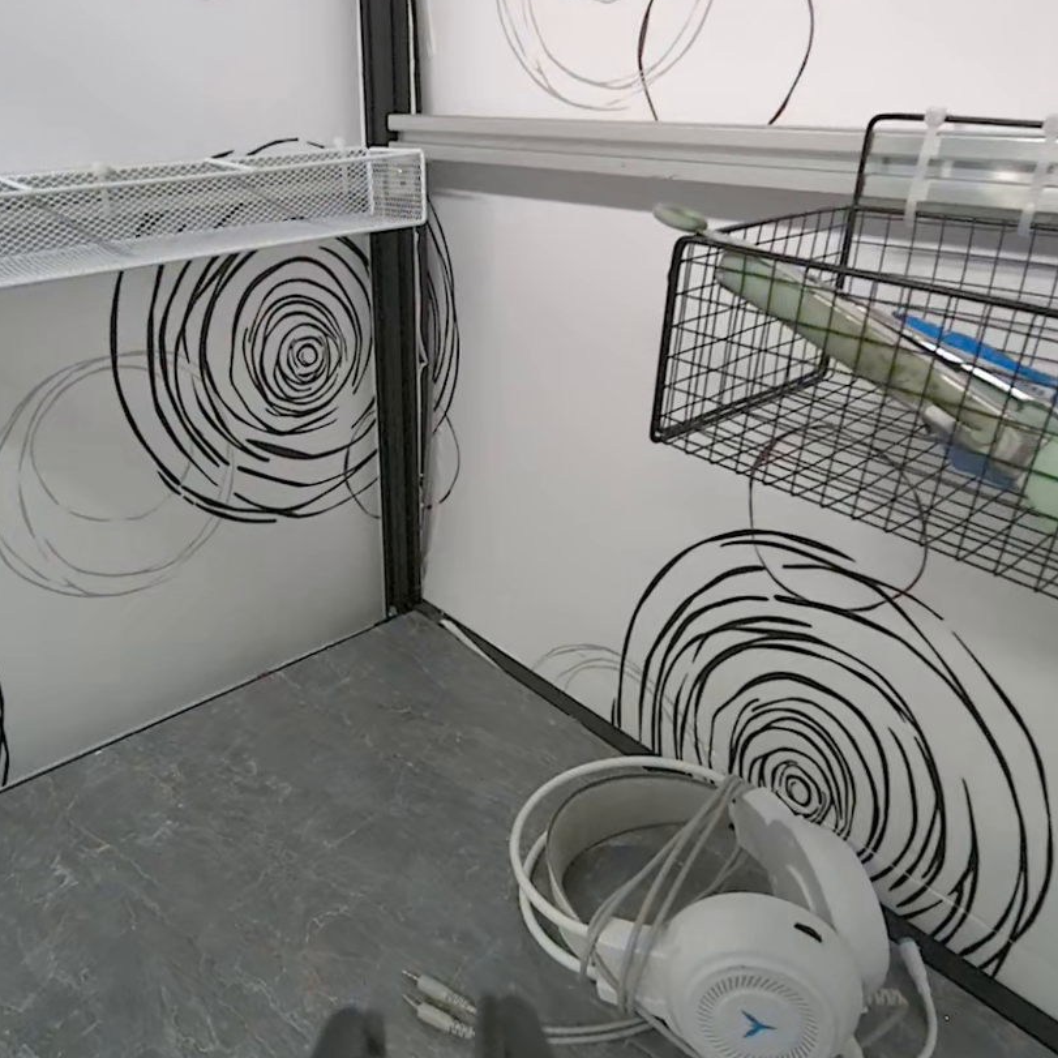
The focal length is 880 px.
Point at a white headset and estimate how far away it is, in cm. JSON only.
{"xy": [754, 979], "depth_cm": 42.8}
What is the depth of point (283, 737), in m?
0.710
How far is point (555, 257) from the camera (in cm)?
69.1
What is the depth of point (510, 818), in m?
0.631
